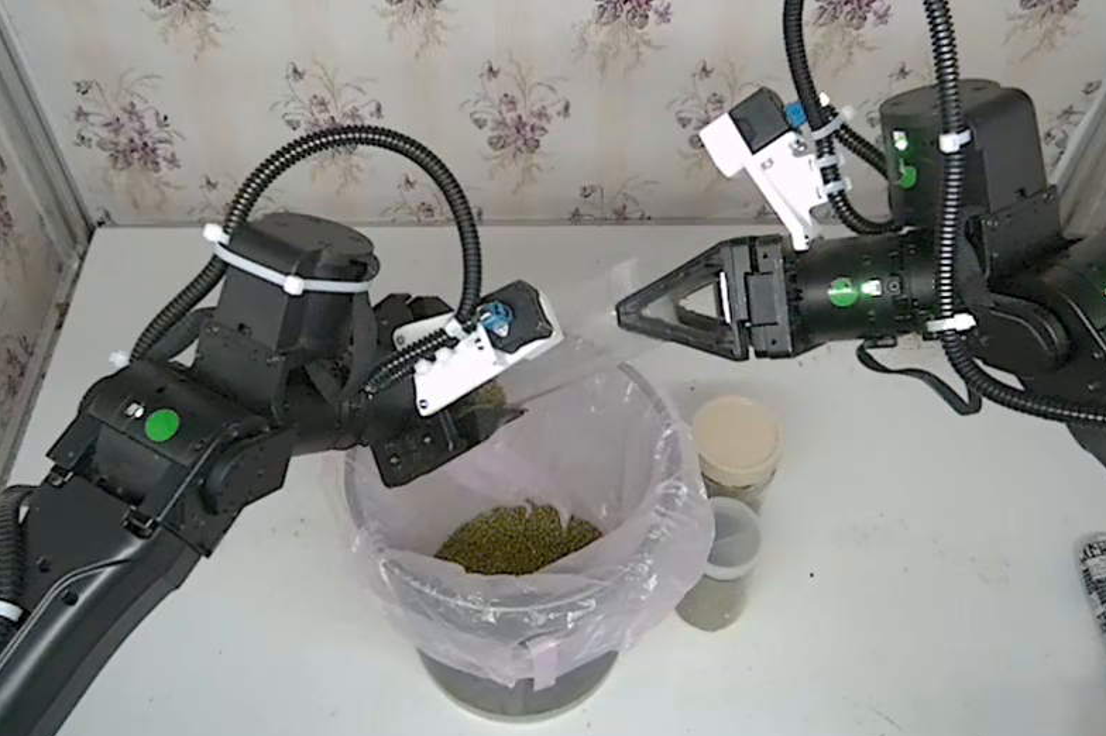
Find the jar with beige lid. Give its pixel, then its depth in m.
(739, 454), 0.856 m
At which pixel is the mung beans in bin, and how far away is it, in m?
(511, 540), 0.933 m
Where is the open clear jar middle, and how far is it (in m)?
(717, 602), 0.912 m
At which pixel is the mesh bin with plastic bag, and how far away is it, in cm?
(521, 573), 65.9 cm
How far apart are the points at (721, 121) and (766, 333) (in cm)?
12.5
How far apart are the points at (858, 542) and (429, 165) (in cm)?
64.6
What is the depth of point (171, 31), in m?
1.073
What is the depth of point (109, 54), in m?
1.097
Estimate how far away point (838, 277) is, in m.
0.542
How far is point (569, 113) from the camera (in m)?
1.170
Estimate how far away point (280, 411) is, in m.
0.495
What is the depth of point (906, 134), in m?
0.494
